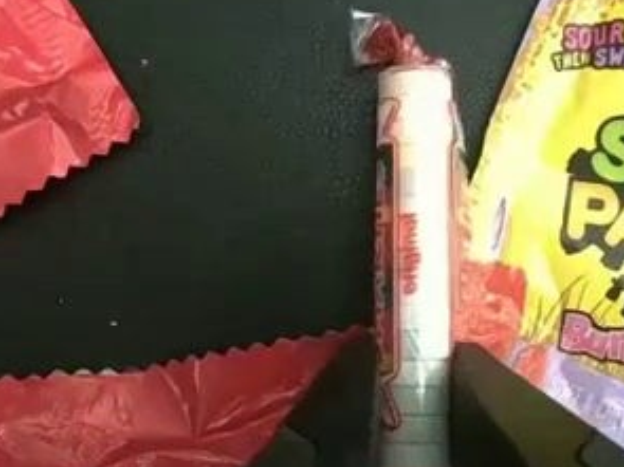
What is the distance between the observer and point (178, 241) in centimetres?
11.9

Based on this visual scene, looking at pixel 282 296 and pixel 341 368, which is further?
pixel 282 296

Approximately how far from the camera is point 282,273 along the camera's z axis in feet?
0.39

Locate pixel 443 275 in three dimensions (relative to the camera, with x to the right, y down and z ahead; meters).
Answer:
(0.020, 0.006, 0.102)

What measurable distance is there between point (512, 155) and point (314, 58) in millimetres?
38

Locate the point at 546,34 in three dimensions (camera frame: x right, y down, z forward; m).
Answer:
(0.039, -0.033, 0.113)

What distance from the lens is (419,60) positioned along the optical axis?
0.12m

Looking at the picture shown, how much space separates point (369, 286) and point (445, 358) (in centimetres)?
2.2

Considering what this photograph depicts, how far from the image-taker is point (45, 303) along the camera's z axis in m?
0.12

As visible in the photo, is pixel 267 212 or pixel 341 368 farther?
pixel 267 212

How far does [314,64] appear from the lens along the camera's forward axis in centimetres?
11.9

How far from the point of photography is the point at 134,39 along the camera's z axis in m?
0.12

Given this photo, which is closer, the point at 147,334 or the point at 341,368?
the point at 341,368

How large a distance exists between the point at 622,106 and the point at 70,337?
0.10 meters

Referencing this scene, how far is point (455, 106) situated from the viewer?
112 millimetres

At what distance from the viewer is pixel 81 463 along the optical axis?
11.3 cm

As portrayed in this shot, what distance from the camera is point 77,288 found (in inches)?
4.69

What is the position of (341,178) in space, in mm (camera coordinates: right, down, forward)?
(5, -9, 118)

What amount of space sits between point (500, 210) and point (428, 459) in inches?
1.63

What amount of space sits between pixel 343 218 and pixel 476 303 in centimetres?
2.7
